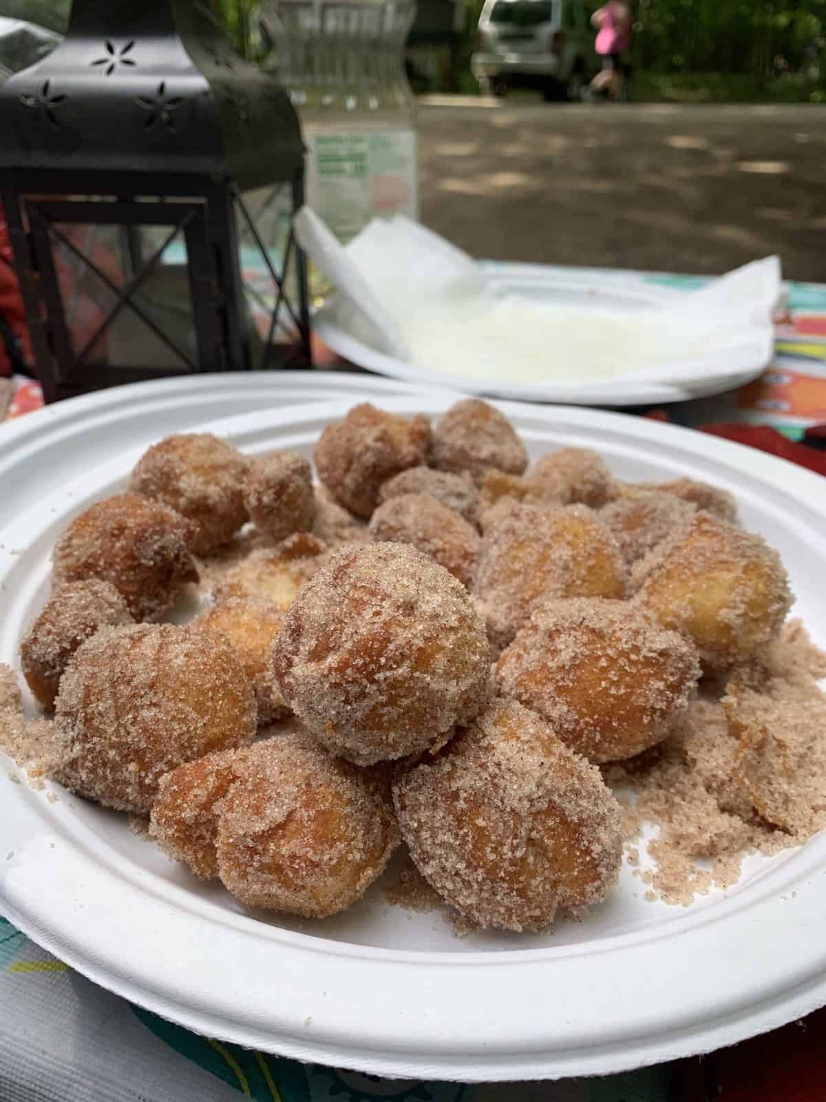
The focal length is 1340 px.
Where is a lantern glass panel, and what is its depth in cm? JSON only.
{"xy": [268, 270], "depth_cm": 64.6}
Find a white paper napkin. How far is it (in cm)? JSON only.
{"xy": [531, 333], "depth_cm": 70.5}
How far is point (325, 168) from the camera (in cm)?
74.9
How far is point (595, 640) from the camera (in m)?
0.42
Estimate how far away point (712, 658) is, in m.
0.44
